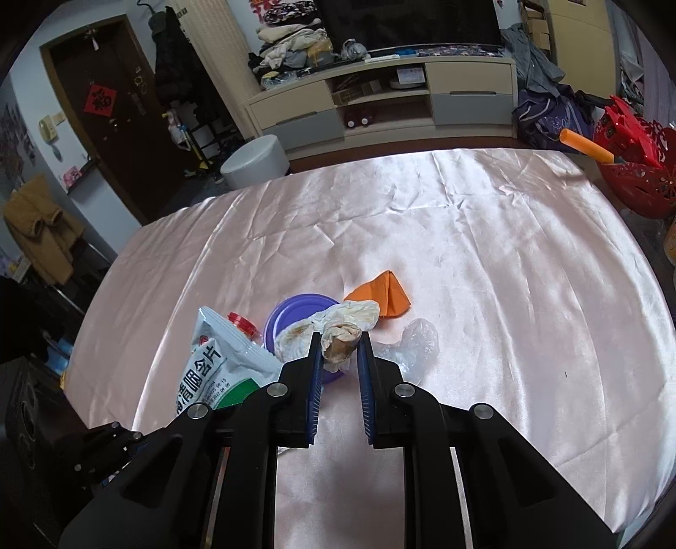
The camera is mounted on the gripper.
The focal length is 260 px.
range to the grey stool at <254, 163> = 107.8 cm
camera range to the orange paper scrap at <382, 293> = 20.2 cm
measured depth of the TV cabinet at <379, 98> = 113.9 cm
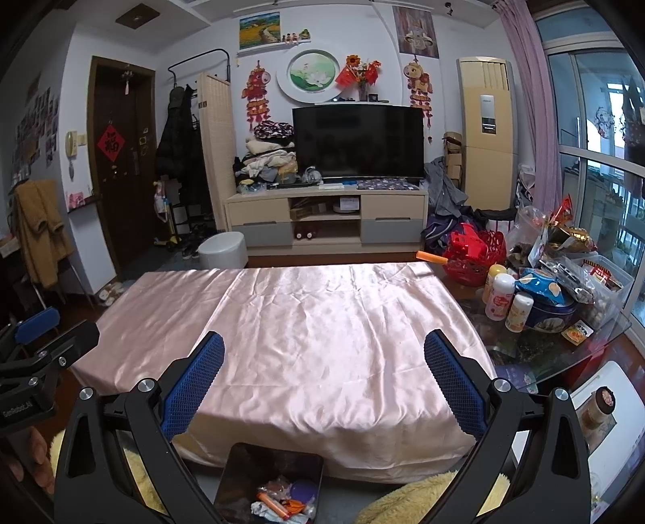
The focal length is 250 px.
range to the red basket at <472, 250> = 60.4 cm
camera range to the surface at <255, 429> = 32.5 cm
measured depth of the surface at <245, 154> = 201.0 cm
